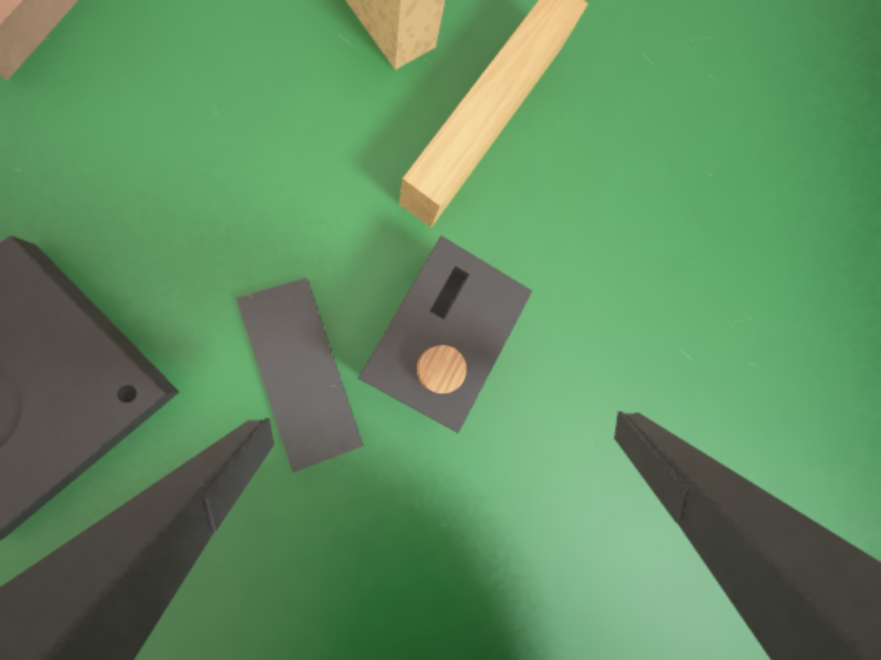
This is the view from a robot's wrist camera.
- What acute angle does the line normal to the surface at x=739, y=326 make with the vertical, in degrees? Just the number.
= 0
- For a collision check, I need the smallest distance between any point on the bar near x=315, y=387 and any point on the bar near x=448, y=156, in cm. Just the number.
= 5
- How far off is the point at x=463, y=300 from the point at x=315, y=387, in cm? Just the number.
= 7
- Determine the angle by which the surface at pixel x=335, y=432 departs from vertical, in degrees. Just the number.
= 90
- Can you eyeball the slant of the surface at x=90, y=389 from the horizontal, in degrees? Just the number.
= 0
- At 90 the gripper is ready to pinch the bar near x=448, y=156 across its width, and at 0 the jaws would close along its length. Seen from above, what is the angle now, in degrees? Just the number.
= 55
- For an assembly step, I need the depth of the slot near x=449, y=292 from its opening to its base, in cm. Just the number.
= 1
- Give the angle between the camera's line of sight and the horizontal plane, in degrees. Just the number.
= 79
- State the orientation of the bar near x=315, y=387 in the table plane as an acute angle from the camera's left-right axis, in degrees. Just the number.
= 71
